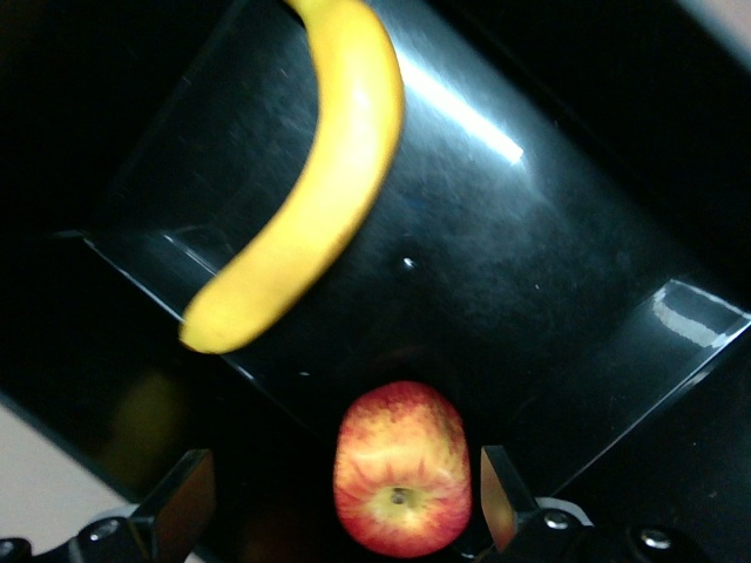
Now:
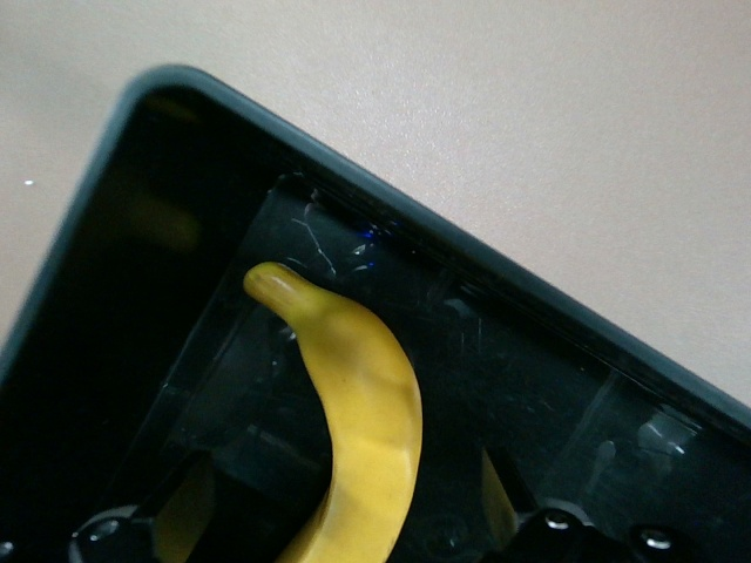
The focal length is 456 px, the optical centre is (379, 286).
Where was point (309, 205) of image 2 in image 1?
out of view
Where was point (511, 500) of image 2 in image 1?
on the gripper
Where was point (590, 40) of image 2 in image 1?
out of view
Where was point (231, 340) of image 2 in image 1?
[251, 48]
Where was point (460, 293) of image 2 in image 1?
[461, 31]
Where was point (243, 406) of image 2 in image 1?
[252, 114]
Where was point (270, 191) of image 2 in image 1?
out of view
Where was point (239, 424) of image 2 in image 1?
[246, 131]
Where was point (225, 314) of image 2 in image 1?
[250, 22]
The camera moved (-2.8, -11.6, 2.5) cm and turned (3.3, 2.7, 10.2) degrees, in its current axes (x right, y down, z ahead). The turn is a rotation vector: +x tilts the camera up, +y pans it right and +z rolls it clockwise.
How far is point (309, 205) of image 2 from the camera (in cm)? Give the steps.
Match in image 1: out of view, so can't triangulate
Estimated depth ≈ 19.2 cm
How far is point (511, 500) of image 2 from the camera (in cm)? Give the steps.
Match in image 1: it moves with the camera, so can't triangulate
Estimated depth ≈ 11.6 cm
